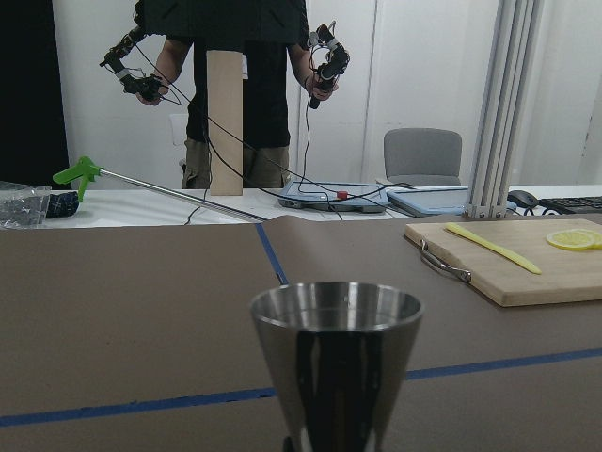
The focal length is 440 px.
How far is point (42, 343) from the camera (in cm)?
36.1
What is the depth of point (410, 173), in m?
2.36
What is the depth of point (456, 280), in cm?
51.5
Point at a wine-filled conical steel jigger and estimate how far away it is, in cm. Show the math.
Position in the image: (341, 374)
Opposite edges: (268, 367), (404, 367)
Size in the image = 404 − 268 = 136 px
True size ≈ 5.8 cm
Depth = focal length × true size / size in the image = 440 × 5.8 / 136 = 18.8 cm
